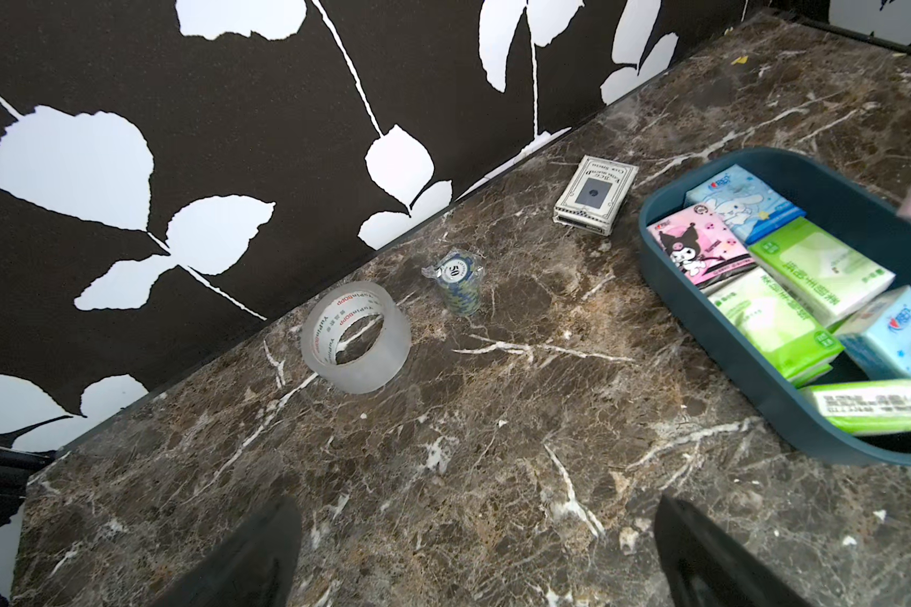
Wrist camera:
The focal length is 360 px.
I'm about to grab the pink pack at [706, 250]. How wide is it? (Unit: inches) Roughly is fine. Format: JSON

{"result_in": 3}

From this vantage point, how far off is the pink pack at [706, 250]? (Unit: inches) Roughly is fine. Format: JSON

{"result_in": 12}

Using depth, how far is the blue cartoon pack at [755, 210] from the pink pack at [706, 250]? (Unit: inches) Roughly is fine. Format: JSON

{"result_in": 2}

